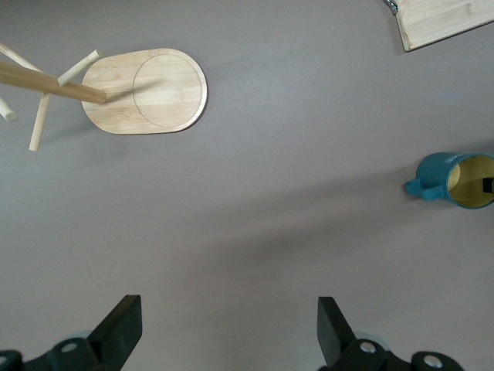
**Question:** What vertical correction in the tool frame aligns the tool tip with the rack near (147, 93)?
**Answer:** 19.4 centimetres up

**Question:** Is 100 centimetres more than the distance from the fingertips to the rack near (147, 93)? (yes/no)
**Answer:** yes

